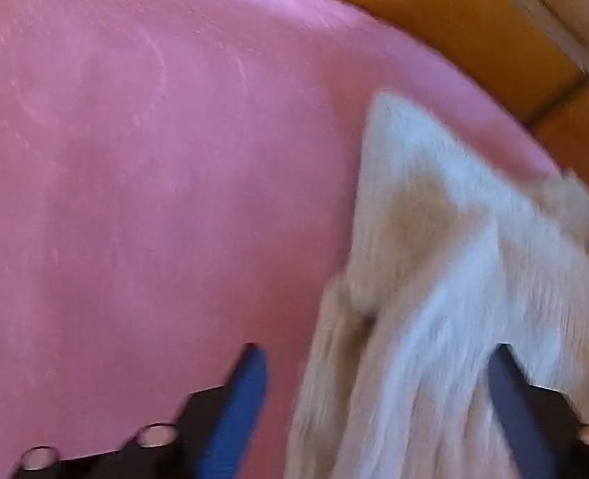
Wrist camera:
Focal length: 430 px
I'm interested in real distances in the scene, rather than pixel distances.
The spot at (252, 312) and the spot at (385, 419): distance?
~71 mm
Distance of the spot at (309, 170) from the lens?
~241 mm
What's the range from the camera to the spot at (348, 275)?
~207 mm
